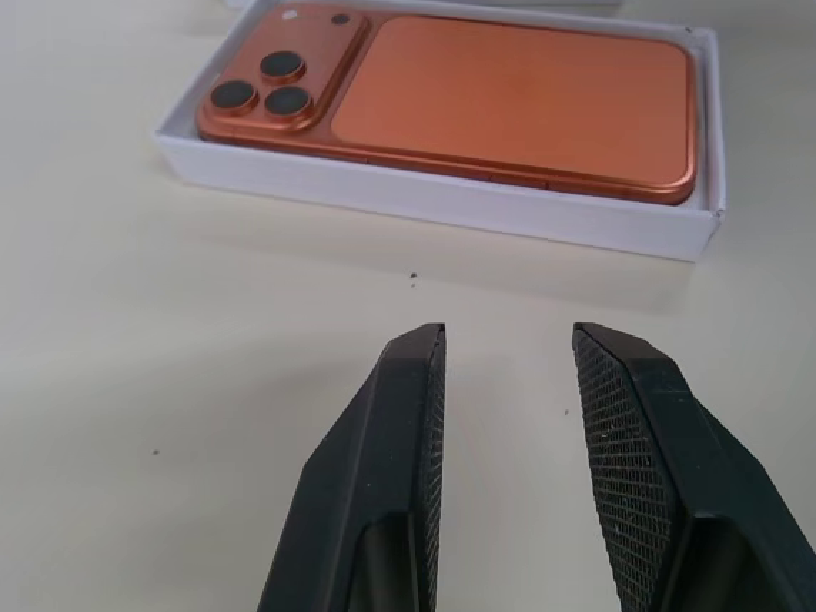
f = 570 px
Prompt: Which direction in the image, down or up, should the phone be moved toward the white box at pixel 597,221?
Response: Down.

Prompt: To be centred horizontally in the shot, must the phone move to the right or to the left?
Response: Left.

